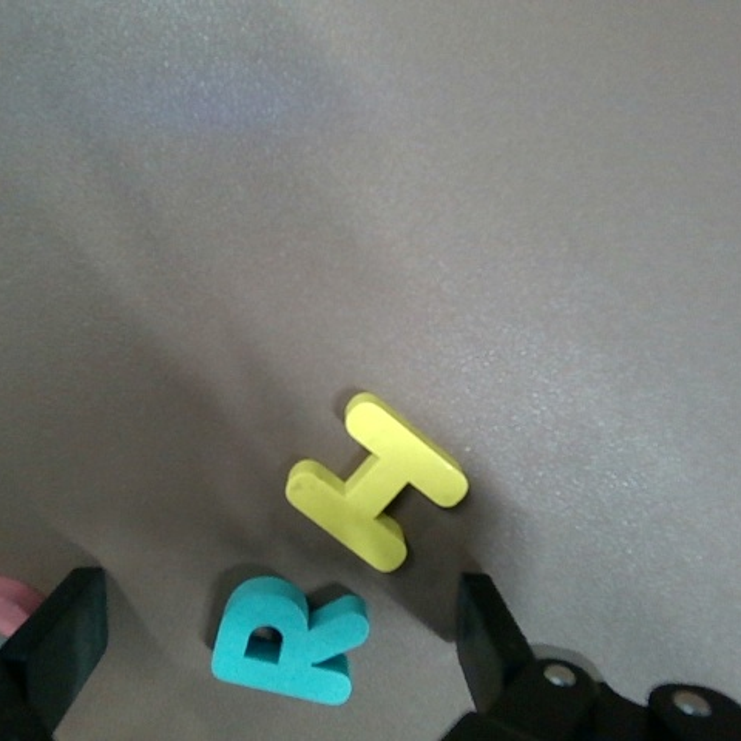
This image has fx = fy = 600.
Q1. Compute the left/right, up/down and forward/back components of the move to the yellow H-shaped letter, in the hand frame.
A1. Right 1.6 centimeters; up 3.6 centimeters; back 3.0 centimeters.

